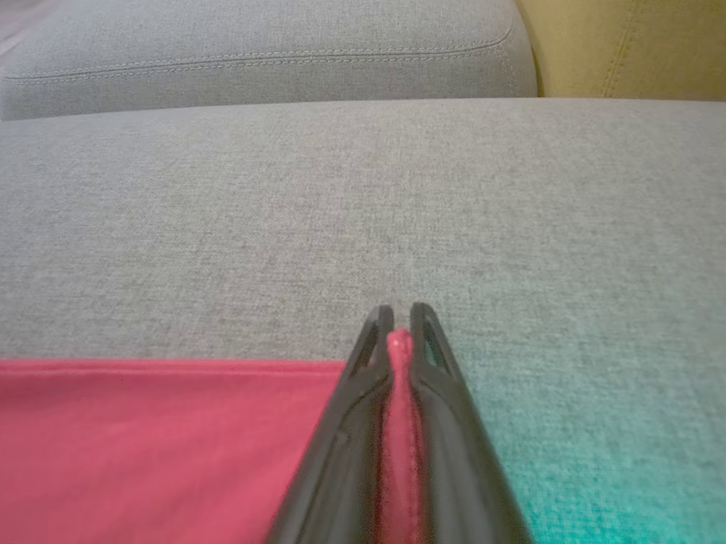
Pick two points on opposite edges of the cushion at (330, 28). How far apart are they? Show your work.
Actual span ≈ 49.9 cm
Opposite edges: (22, 43), (521, 20)
Apparent span = √((521 - 22)² + (43 - 20)²) = 500 px
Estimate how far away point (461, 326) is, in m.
0.106
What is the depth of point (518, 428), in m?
0.089
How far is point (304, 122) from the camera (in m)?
0.190
